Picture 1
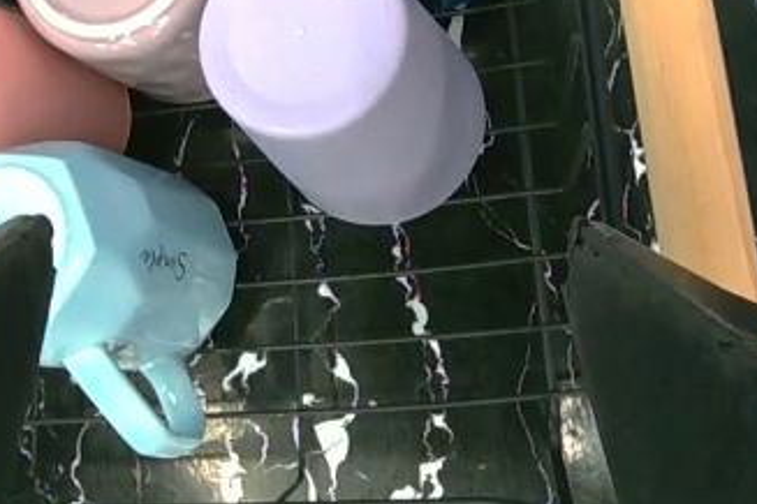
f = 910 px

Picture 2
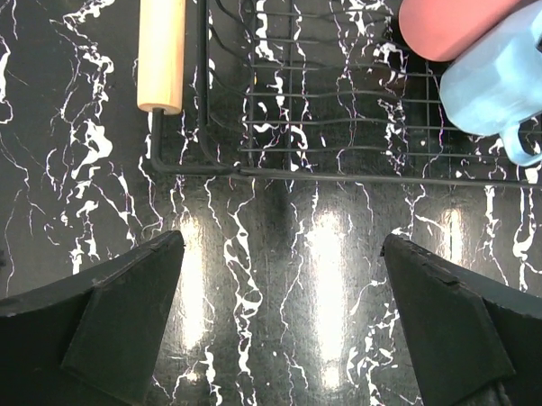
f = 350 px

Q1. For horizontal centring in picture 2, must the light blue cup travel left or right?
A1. left

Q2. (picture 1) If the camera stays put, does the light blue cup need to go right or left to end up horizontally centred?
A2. right

